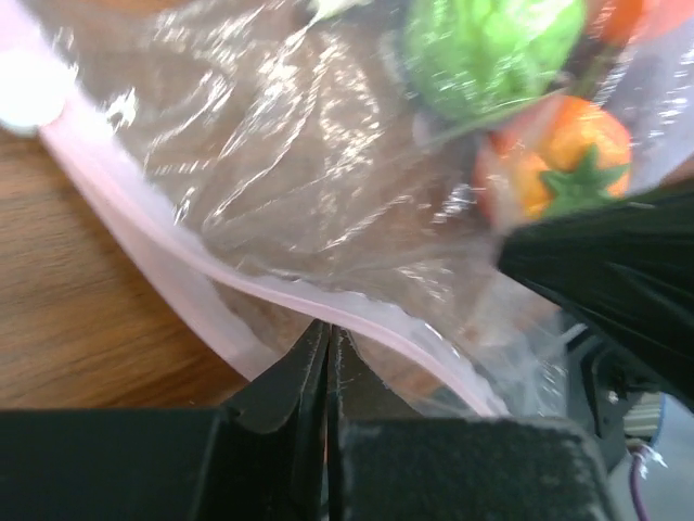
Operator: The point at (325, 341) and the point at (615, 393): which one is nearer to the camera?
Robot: The point at (325, 341).
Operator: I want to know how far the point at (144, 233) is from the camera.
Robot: Around 13.9 centimetres.
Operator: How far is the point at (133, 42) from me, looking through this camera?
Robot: Around 13.7 centimetres.
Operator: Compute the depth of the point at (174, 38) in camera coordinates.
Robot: Around 14.4 centimetres.
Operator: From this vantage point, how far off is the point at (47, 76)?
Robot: Around 12.1 centimetres.
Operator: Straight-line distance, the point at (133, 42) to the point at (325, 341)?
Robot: Around 11.6 centimetres.
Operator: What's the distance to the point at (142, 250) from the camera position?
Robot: Around 13.9 centimetres.
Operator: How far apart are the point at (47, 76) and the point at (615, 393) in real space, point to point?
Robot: Around 41.2 centimetres.
